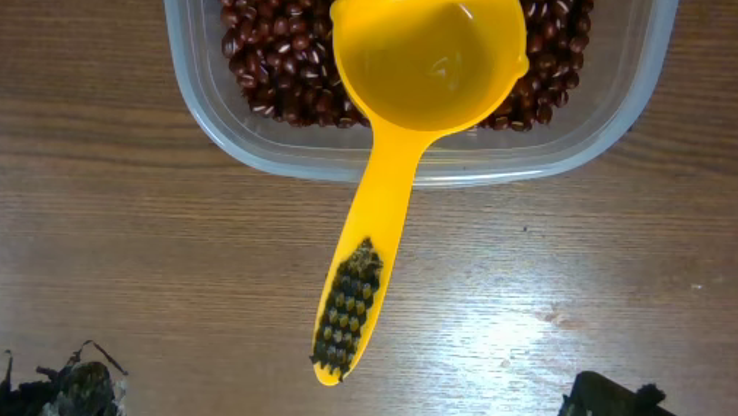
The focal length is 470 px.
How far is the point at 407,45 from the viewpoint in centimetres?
16.4

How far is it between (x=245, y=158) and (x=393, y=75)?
0.190ft

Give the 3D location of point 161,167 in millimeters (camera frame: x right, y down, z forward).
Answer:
(-106, -21, 236)

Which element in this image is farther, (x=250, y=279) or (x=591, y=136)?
(x=250, y=279)

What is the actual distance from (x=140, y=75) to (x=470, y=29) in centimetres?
15.4

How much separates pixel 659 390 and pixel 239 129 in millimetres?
290

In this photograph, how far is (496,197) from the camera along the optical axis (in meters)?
0.248

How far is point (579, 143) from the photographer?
0.170 meters

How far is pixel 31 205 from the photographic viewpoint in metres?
0.240

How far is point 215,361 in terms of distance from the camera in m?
0.276

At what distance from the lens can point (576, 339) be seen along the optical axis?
0.915ft

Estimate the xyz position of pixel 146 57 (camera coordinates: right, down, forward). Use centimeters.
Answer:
(-10.5, -7.1, 21.9)

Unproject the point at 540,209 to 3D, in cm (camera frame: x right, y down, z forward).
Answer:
(8.9, 0.1, 25.1)

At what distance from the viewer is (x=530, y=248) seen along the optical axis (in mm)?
259

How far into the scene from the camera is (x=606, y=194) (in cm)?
25.0

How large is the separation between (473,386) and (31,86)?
28.9cm

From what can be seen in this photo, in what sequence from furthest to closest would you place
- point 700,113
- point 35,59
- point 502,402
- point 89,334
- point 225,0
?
point 502,402 > point 89,334 > point 700,113 > point 35,59 > point 225,0

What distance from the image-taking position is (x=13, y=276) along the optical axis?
0.253 m

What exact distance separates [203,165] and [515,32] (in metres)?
0.157

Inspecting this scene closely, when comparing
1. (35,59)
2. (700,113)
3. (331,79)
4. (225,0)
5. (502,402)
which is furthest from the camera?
(502,402)

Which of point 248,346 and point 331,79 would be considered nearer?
point 331,79

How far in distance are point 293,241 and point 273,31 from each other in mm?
113

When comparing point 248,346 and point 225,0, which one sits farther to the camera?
point 248,346
